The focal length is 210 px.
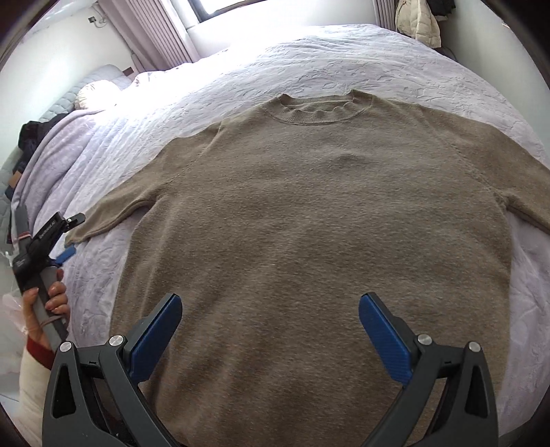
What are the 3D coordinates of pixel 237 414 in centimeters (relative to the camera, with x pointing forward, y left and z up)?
(10.8, 2.3, -12.3)

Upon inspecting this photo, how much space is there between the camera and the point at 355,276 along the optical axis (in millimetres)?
131

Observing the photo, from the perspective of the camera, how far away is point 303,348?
119 millimetres

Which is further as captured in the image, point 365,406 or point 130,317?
point 130,317

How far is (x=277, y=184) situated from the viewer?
0.193 meters

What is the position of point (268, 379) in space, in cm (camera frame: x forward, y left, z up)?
(11.5, 0.1, -9.2)

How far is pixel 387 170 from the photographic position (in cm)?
16.3

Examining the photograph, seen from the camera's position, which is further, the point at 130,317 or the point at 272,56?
the point at 272,56

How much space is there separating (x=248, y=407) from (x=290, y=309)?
0.077 m

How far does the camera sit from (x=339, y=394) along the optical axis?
0.098 m

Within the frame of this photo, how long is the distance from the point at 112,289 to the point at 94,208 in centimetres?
29.1

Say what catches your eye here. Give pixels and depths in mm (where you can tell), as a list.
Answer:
- olive-brown knit sweater (316,220): 162 mm
- cream jacket (417,22)

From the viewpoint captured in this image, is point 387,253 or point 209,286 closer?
point 387,253

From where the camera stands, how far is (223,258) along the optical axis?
0.173m

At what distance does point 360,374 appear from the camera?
0.100 meters

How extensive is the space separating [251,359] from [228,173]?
0.181 meters

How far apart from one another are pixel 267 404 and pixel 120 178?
0.497 m

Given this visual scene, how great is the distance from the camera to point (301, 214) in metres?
0.169
